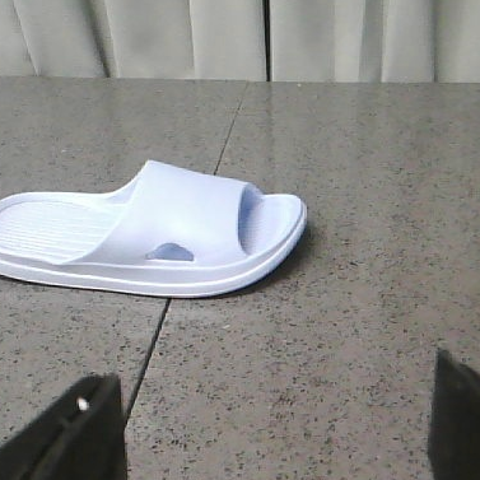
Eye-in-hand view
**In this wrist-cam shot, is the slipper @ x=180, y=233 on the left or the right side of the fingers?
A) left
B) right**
A

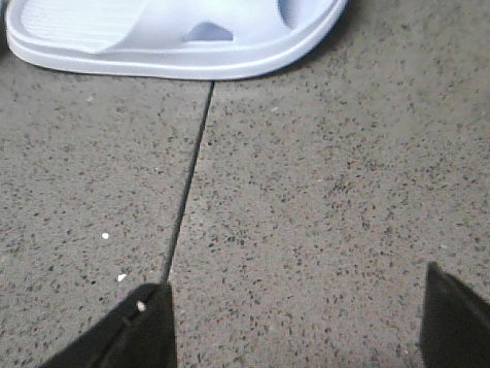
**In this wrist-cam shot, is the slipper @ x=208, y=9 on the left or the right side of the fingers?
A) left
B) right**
A

